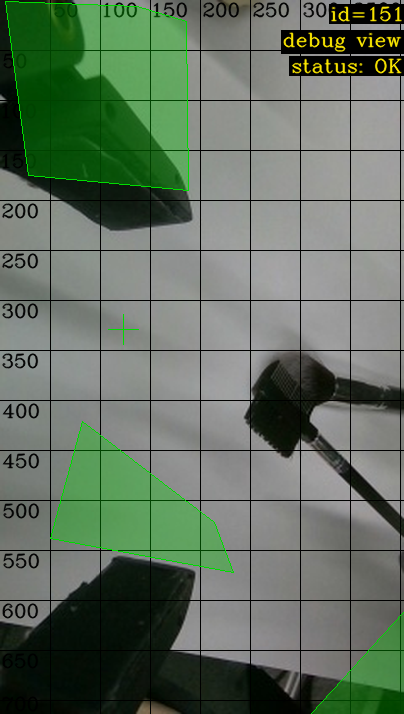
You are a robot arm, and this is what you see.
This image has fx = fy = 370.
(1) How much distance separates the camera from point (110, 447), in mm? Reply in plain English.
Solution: The distance between the camera and point (110, 447) comes out to 183 mm.
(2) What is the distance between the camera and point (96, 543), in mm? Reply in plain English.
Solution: The camera sees point (96, 543) at a depth of 184 mm.
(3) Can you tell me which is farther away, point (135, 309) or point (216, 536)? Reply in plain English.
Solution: In terms of distance to the camera, between point (135, 309) and point (216, 536) the larger belongs to point (216, 536).
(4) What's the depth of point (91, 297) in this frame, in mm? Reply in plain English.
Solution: The estimated depth of point (91, 297) from the camera is 174 mm.
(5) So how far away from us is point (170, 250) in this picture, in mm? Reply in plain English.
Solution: The distance between the lens and point (170, 250) is 187 mm.
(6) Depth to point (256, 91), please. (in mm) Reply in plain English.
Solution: Seen from the camera, point (256, 91) lies at a depth of 198 mm.
